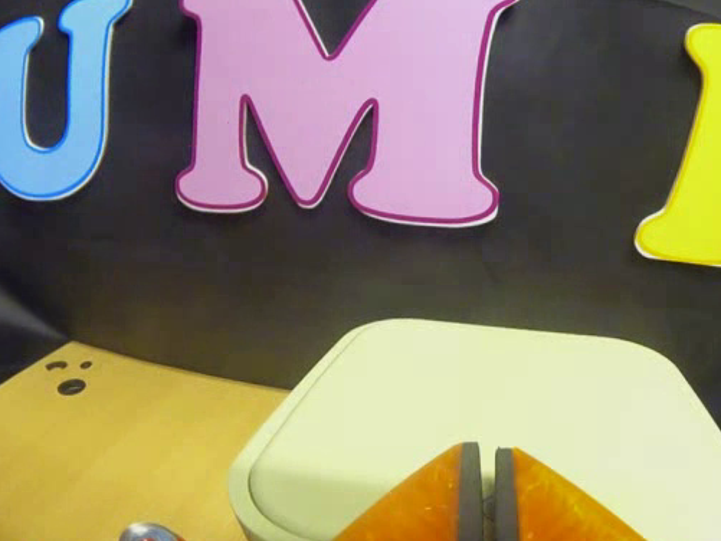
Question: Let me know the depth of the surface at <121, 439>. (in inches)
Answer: Roughly 21.0 in from the viewpoint.

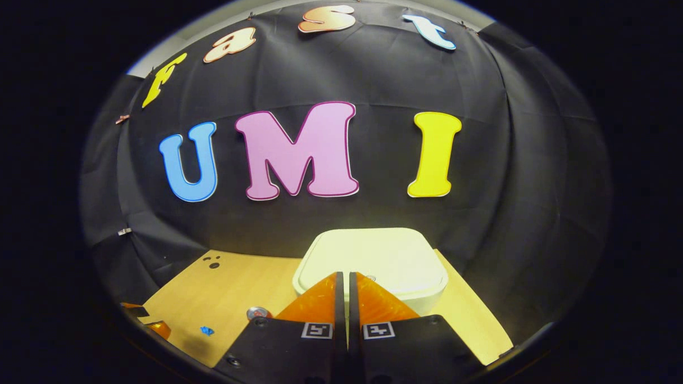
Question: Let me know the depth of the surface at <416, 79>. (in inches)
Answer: Roughly 14.9 in from the viewpoint.

